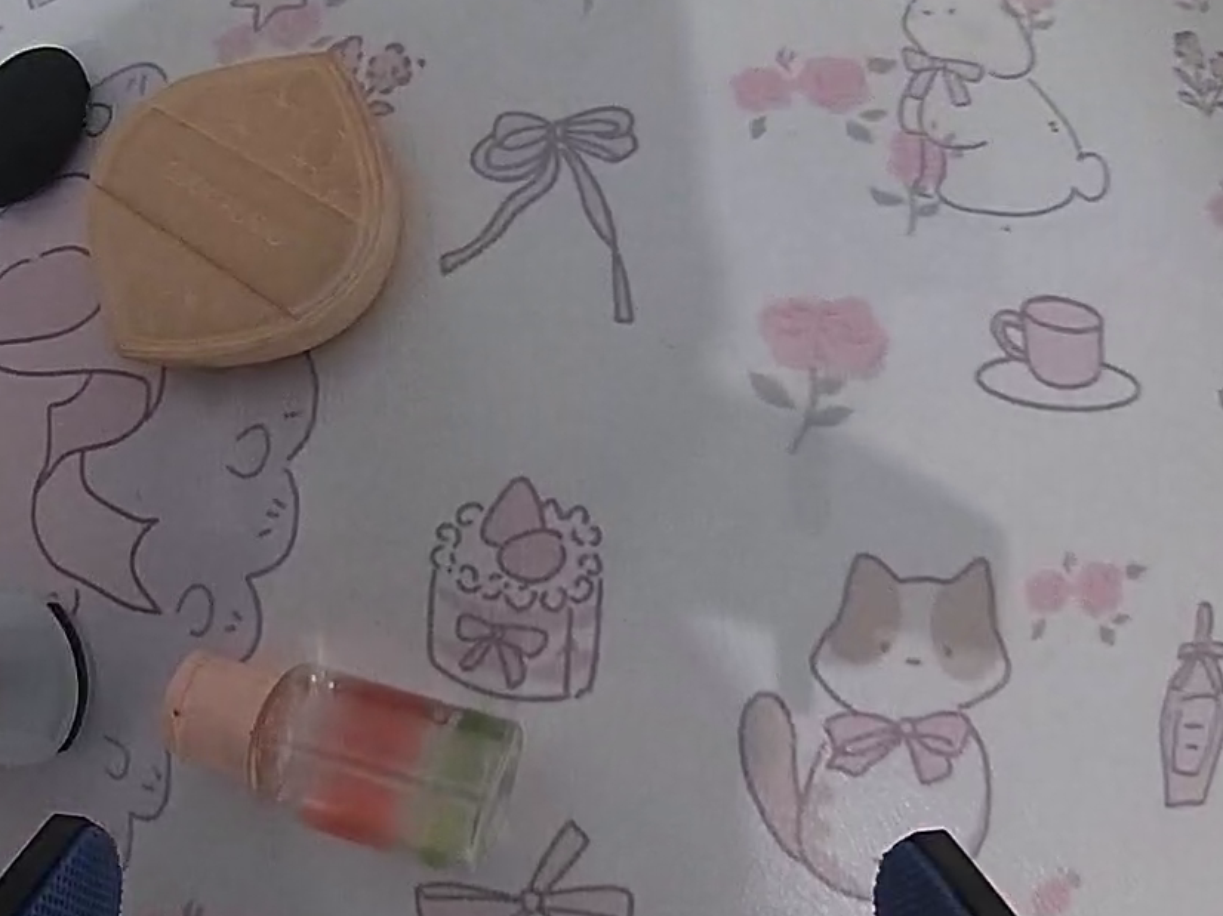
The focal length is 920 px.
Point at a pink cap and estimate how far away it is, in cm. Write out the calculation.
Position in the image: (213, 699)
Opposite edges: (201, 764), (231, 658)
Size in pixels = sqrt((231 - 201)**2 + (764 - 658)**2) = 110 px
Actual size ~ 1.9 cm
Distance = focal length * actual size / size in pixels = 920 * 1.9 / 110 = 15.9 cm
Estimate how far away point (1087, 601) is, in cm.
14.6
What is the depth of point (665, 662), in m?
0.160
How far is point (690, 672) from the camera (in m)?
0.159
